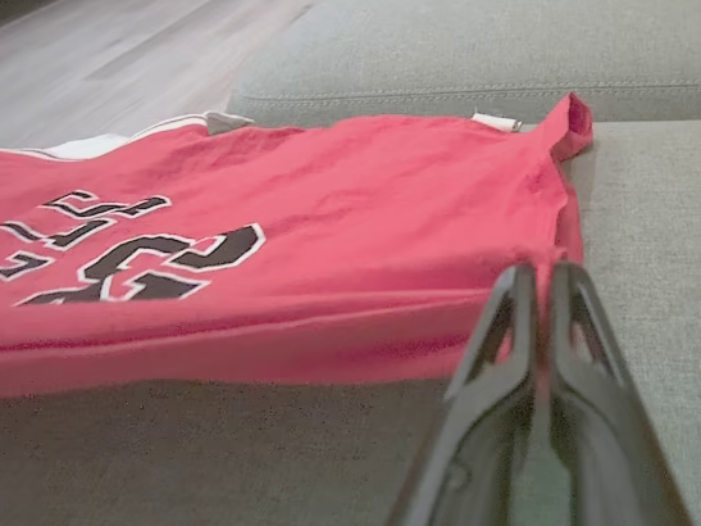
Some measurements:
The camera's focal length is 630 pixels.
Of the point at 197,326 and the point at 600,30, the camera is closer to the point at 197,326.
The point at 285,82 sits deeper in the scene than the point at 545,182, by 35 cm.
The picture puts the point at 26,234 at a depth of 34 cm.
Depth comparison of the point at 63,27 and the point at 133,107: the farther is the point at 63,27.
The point at 285,82 and the point at 197,326 are 44 cm apart.
